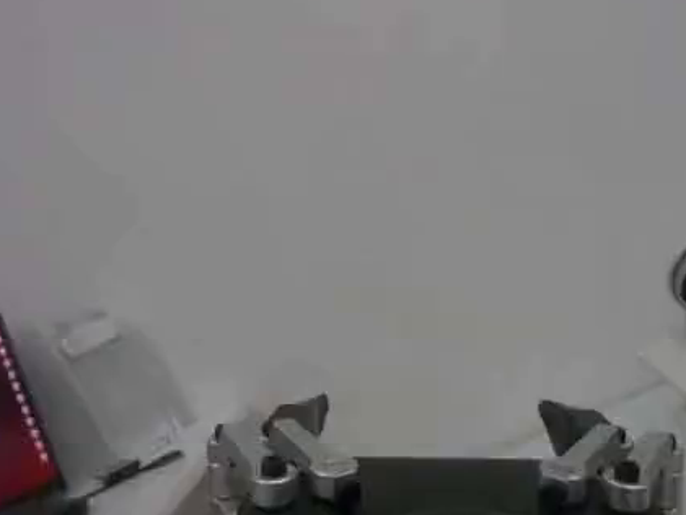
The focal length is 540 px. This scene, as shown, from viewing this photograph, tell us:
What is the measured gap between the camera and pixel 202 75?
67.2cm

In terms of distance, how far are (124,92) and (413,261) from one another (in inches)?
16.09

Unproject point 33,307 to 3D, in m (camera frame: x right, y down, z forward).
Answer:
(-0.415, 0.068, 0.780)

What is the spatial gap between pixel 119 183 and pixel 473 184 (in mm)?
445

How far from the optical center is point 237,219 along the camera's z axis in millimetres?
701

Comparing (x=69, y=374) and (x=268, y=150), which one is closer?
(x=268, y=150)

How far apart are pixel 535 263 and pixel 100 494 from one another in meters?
0.584

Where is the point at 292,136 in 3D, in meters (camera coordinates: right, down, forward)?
(-0.058, -0.146, 0.665)

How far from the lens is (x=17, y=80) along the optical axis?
72.2 cm

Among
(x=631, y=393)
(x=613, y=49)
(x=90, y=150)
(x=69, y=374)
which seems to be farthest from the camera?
(x=69, y=374)

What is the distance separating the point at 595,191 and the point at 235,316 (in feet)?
1.575

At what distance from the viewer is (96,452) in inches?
31.38

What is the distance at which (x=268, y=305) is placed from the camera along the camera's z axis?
2.347ft

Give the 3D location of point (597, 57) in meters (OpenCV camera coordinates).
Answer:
(0.284, -0.223, 0.574)

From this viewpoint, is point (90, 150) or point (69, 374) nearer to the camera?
point (90, 150)

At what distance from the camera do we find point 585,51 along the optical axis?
1.887 ft

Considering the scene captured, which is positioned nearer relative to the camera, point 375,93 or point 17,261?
point 375,93

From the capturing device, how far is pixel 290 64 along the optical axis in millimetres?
649

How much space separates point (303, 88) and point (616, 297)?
45.6cm

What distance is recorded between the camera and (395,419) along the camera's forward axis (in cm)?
71.4

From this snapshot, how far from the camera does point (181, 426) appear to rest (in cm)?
75.0

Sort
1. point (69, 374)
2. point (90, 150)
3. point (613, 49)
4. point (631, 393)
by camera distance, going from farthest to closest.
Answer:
1. point (69, 374)
2. point (90, 150)
3. point (631, 393)
4. point (613, 49)

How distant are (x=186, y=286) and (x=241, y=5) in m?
0.350
